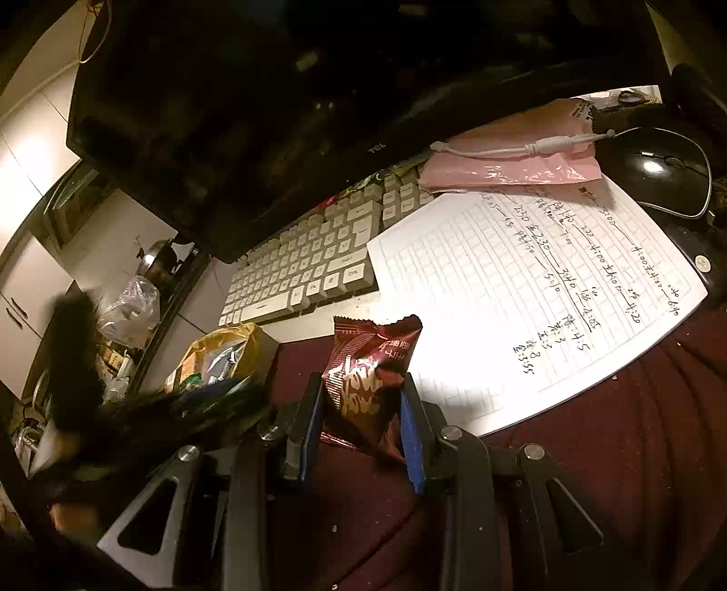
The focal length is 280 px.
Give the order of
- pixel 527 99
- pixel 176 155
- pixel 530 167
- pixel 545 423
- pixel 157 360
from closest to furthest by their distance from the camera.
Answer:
1. pixel 545 423
2. pixel 530 167
3. pixel 527 99
4. pixel 176 155
5. pixel 157 360

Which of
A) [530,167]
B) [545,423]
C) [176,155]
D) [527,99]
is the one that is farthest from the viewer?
[176,155]

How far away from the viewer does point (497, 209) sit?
0.513 feet

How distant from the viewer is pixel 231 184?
0.308 meters

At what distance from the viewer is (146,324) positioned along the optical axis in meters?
0.846

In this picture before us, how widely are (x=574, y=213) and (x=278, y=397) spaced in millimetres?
263

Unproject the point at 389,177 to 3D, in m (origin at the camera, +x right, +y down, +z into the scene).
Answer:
(0.028, -0.127, 0.253)

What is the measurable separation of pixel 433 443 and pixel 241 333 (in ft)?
0.908

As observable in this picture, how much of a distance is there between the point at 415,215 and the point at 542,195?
98 mm

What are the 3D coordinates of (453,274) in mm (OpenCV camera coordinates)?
(57, -20, 164)

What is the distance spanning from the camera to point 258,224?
369mm

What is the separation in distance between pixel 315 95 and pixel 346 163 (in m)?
0.085

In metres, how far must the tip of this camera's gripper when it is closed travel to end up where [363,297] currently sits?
0.110

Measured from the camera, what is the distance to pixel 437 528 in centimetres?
9.8

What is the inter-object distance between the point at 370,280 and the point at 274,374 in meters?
0.131

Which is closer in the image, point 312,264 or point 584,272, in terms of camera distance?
point 584,272

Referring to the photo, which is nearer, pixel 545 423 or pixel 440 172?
pixel 545 423

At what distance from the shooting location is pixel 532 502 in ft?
0.151

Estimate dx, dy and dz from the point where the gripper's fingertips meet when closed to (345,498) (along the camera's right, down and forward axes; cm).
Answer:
(-1.1, 7.6, 0.7)

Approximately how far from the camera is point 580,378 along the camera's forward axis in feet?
0.318

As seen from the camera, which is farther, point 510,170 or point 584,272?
point 510,170

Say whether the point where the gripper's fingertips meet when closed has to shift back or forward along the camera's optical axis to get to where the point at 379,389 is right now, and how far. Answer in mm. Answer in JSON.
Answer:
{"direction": "back", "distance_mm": 31}

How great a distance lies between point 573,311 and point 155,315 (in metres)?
1.166

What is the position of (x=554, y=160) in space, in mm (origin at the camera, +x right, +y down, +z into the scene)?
(117, -89, 122)

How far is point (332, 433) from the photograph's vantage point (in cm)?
11.2

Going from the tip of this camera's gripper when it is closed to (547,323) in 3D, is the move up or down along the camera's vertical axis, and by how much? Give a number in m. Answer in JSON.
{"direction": "up", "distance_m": 0.028}

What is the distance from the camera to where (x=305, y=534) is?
0.132m
